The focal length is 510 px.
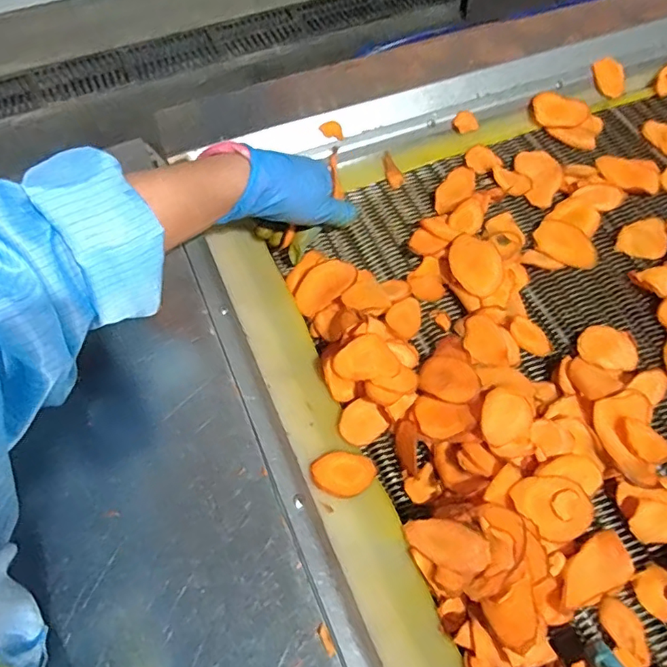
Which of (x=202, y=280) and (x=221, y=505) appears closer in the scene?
(x=221, y=505)

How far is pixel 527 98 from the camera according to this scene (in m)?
0.565

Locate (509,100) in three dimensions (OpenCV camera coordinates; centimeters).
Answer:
(19.6, -26.0, 56.4)

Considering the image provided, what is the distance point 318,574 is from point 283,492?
5.6 cm

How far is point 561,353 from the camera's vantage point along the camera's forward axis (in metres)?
0.442

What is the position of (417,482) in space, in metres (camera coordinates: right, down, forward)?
(0.066, 0.117, 0.397)

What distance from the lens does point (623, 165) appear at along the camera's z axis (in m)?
0.539

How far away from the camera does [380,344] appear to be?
1.360ft

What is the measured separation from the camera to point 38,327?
0.875ft

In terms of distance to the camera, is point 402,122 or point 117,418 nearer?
point 117,418

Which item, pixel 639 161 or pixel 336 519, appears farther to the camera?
pixel 639 161

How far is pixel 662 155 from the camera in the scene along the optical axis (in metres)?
0.551

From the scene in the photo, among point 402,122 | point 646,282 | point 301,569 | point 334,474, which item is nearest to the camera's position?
point 301,569

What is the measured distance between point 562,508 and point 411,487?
11.1cm

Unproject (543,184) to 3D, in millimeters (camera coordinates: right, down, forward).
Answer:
(217, -153, 522)

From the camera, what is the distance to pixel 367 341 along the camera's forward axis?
0.405m

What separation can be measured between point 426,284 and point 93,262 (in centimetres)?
28.2

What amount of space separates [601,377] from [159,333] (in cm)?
35.8

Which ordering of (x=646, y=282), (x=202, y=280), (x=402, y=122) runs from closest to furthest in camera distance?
1. (x=202, y=280)
2. (x=646, y=282)
3. (x=402, y=122)

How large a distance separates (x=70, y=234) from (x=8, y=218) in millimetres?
32

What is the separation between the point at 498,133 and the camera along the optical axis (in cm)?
55.9

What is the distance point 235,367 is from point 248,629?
0.174 m

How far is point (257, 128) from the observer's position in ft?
1.619
